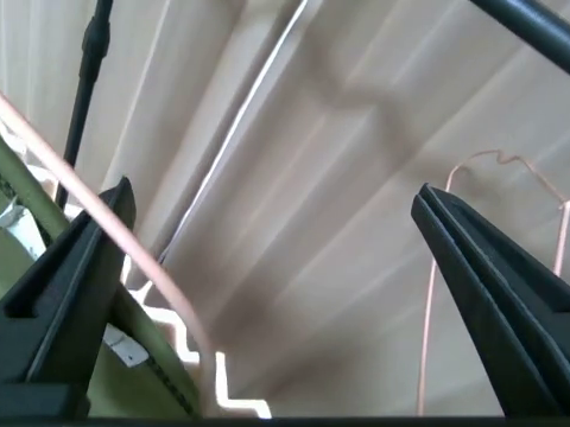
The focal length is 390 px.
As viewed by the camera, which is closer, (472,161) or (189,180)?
(472,161)

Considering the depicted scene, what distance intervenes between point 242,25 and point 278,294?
0.545 m

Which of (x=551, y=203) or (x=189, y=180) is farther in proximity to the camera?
(x=189, y=180)

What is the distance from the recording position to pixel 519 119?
0.492m

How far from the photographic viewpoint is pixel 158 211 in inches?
36.58

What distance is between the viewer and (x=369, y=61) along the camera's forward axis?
0.537 metres

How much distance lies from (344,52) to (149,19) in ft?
1.161

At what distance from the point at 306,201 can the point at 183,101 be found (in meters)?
0.290

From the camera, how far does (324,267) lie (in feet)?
2.494

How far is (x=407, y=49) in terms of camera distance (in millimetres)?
508

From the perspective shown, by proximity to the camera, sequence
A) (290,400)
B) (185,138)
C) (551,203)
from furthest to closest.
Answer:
(290,400), (185,138), (551,203)

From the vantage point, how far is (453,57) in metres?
0.489

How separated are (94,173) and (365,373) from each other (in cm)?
85.1

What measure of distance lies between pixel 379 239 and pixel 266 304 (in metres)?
0.344

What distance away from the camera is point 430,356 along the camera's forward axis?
73.3cm

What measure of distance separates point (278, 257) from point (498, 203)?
40.6cm

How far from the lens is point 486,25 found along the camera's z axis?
0.454 metres

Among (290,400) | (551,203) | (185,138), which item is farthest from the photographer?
(290,400)

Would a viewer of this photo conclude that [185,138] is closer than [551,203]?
No

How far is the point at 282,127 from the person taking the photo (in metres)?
0.648

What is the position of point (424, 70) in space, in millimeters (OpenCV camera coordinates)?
(178, -184, 513)

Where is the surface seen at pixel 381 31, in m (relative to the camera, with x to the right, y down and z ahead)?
(0.124, -0.236, 0.510)

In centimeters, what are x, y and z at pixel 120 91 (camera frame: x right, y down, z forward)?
(-35.1, -26.1, 79.4)
